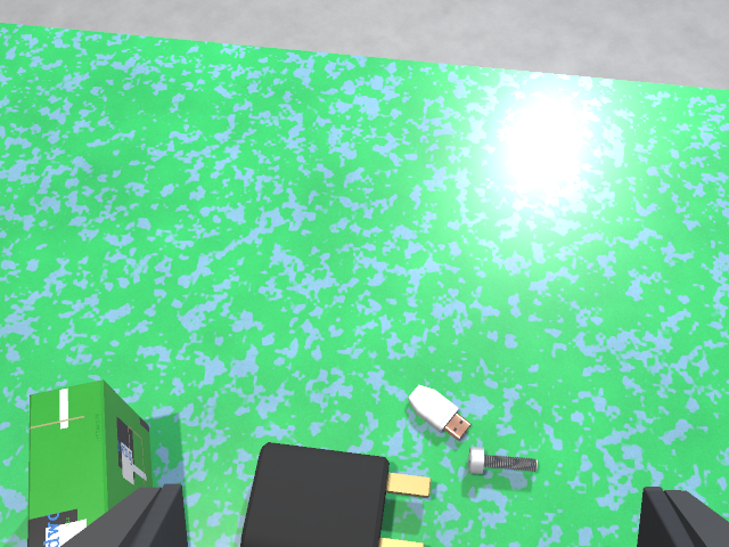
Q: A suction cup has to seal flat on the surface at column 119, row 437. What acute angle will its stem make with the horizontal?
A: 0°
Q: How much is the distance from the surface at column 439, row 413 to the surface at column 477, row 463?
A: 2.4 centimeters
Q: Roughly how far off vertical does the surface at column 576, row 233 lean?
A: 90°
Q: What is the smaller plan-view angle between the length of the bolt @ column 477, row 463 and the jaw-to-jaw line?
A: 4°
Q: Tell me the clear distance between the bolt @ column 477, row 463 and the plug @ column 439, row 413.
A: 0.5 centimeters
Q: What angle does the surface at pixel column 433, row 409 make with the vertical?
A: 90°
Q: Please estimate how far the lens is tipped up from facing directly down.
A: 29°
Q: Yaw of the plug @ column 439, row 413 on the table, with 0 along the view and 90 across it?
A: 46°
